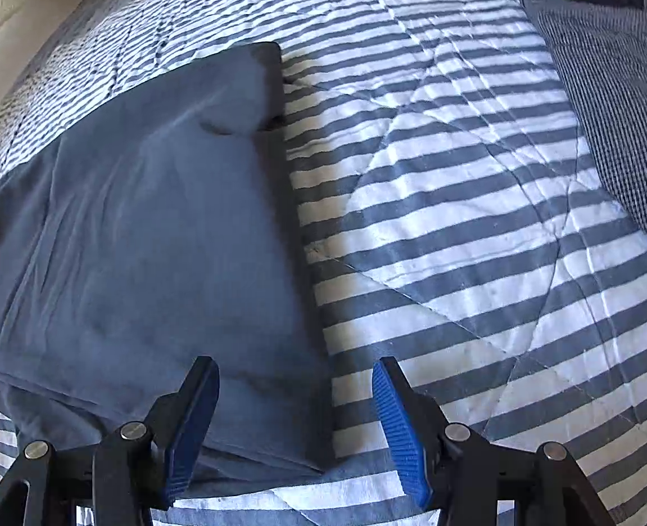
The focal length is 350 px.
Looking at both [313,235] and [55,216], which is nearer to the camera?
[313,235]

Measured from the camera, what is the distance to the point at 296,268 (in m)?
0.15

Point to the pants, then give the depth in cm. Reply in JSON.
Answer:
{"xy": [152, 233], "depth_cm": 18.3}

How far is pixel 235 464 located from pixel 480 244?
0.14m

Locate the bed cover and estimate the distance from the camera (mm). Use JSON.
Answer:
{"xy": [461, 221], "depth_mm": 147}

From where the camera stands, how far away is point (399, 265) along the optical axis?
147mm

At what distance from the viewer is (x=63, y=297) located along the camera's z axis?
181 millimetres

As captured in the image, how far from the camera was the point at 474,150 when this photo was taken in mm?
160

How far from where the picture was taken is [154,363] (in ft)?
0.48

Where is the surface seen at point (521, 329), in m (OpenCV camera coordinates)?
(0.084, 0.027, 0.127)

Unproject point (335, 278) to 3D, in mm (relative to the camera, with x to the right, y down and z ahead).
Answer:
(5, 7, 153)

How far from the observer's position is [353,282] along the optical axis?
150 mm

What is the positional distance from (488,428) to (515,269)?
0.07 m

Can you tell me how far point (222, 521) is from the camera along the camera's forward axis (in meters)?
0.12

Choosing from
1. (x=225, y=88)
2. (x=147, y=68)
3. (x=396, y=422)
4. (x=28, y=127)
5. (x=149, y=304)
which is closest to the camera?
(x=396, y=422)

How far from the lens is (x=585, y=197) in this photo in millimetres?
140

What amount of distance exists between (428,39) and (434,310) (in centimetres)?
19.3

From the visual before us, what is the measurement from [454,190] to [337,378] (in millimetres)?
100

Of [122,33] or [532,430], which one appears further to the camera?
[122,33]
